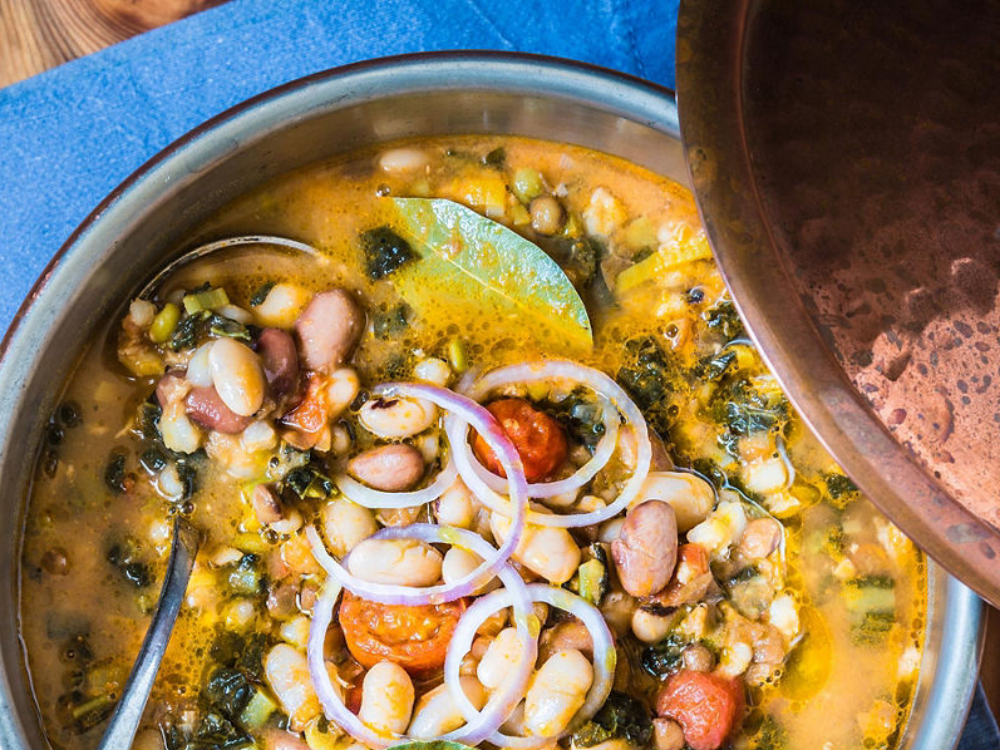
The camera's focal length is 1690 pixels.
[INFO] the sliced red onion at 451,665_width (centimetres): 5.3
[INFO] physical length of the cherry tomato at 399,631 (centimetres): 2.6
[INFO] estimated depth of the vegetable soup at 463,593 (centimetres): 40.3
